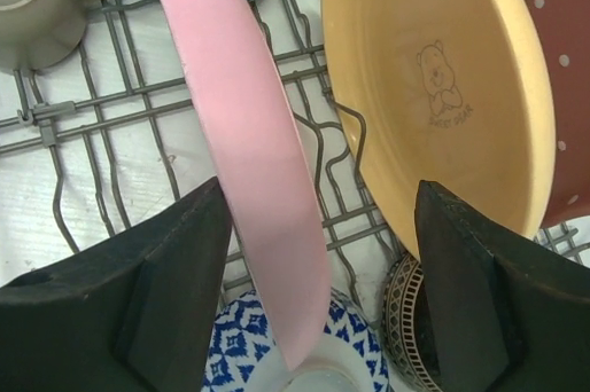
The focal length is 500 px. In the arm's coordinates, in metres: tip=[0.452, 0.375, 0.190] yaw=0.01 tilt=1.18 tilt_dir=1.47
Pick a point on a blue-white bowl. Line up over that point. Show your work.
Blue-white bowl: pixel (341, 376)
Where the gripper would land: (315, 192)
Gap right in the image ≈ 0.039 m
Gap up in the image ≈ -0.073 m
Image right, in the arm's axes = (cos(yaw), sin(yaw)) = (cos(0.01), sin(0.01)) = (1.000, 0.010)
Image up, in the arm's axes = (-sin(yaw), cos(yaw)) = (-0.010, 1.000)
Move = gap right × image right + gap up × image up = 0.039 × (1.000, 0.010) + (-0.073) × (-0.010, 1.000) = (0.040, -0.073) m
New position = tip + move = (0.452, 0.375) + (0.040, -0.073) = (0.492, 0.302) m
Length of the move = √(0.040² + (-0.073)²) = 0.083 m
Lined up already (within 0.02 m)? 0.083 ≥ 0.02, so no
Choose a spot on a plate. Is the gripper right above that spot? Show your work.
Plate: pixel (435, 64)
Where the gripper would land: (315, 192)
Gap right in the image ≈ 0.077 m
Gap up in the image ≈ 0.078 m
Image right, in the arm's axes = (cos(yaw), sin(yaw)) = (cos(0.01), sin(0.01)) = (1.000, 0.010)
Image up, in the arm's axes = (-sin(yaw), cos(yaw)) = (-0.010, 1.000)
Move = gap right × image right + gap up × image up = 0.077 × (1.000, 0.010) + 0.078 × (-0.010, 1.000) = (0.076, 0.079) m
New position = tip + move = (0.452, 0.375) + (0.076, 0.079) = (0.528, 0.454) m
Length of the move = √(0.076² + 0.079²) = 0.110 m
Lined up (within 0.02 m)? 0.110 ≥ 0.02, so no
